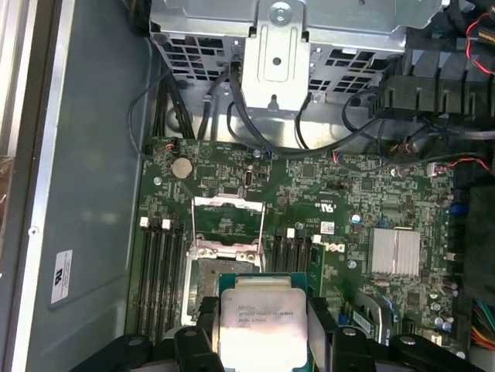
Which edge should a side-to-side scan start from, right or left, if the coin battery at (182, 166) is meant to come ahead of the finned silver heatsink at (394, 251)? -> Left
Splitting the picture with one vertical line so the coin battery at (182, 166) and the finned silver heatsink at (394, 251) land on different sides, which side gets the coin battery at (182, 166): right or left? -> Left
